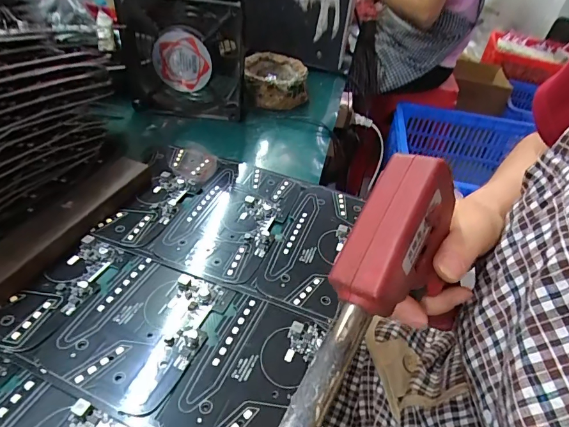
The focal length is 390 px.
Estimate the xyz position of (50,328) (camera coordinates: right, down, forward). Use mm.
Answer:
(-135, 66, 223)

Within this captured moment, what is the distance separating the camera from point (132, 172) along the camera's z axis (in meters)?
0.32

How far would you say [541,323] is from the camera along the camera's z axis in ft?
0.56

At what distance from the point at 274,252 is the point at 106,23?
1.295 ft

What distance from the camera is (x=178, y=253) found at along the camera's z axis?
0.903ft

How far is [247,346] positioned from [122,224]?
5.43 inches

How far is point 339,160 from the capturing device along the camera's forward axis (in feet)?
2.20

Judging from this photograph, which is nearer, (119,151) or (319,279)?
(319,279)

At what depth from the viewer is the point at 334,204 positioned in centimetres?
33.5

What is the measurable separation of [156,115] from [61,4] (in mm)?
205

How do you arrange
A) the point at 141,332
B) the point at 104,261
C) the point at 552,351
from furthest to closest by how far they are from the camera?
the point at 104,261 > the point at 141,332 > the point at 552,351

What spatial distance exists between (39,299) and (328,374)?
0.19 metres

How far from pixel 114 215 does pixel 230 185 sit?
0.321 ft

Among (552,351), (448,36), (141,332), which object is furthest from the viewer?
(448,36)

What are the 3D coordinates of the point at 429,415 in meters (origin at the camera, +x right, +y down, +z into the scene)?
(0.097, 0.134, 0.257)

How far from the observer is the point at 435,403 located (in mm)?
262

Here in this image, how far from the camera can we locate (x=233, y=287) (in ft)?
0.84

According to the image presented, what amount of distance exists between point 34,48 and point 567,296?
32.9 cm

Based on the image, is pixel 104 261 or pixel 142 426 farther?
pixel 104 261

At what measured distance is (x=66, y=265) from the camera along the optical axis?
0.848ft

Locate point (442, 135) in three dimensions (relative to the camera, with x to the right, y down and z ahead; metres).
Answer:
(0.555, -0.275, 1.359)

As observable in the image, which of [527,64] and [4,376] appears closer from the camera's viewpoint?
[4,376]

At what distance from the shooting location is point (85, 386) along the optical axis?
0.655 ft
